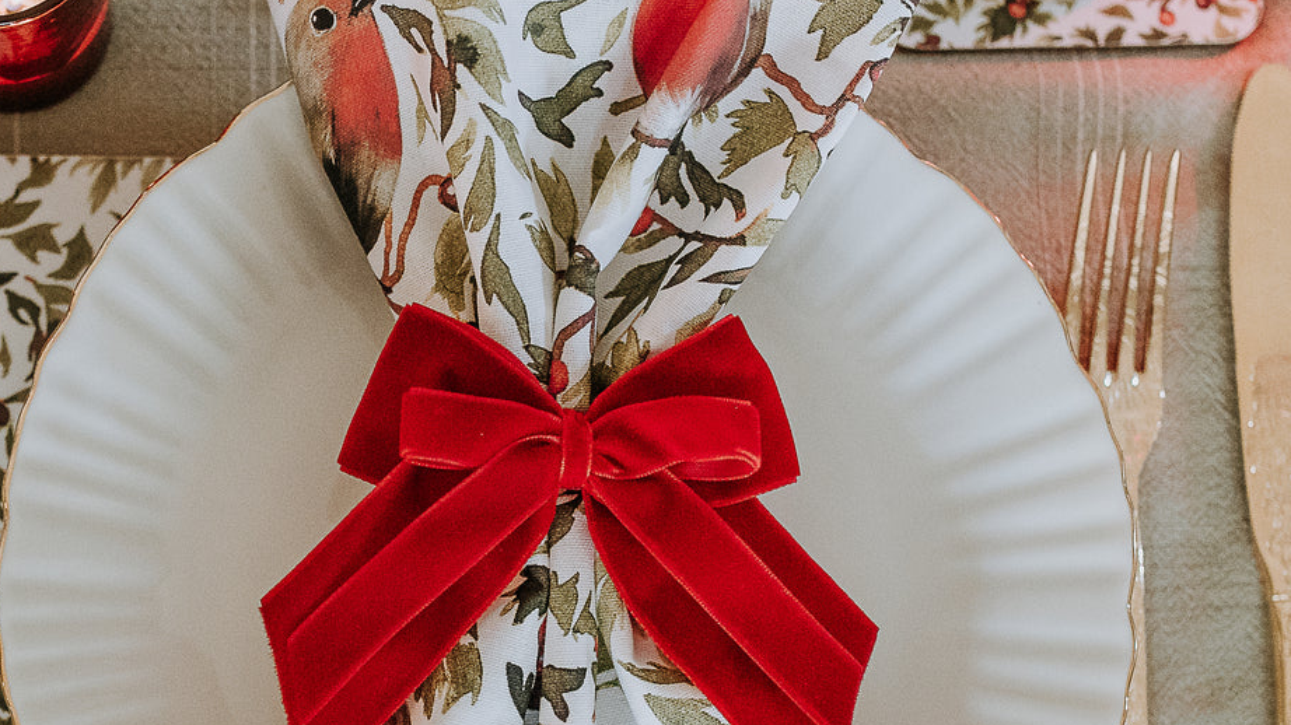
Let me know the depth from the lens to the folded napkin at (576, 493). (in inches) About 16.8 in
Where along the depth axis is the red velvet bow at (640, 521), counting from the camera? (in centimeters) About 42.2 cm
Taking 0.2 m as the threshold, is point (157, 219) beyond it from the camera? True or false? True
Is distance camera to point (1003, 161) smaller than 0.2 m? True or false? False
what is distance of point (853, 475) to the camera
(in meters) About 0.472 m
